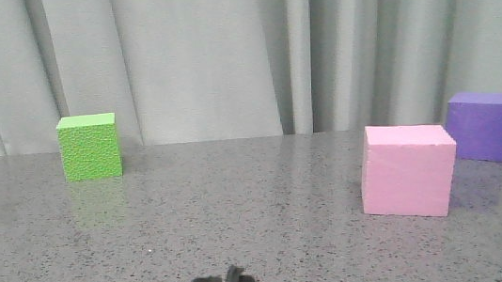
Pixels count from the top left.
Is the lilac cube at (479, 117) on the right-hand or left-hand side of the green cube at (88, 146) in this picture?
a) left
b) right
b) right
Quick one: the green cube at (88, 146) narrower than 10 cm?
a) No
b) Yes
b) Yes
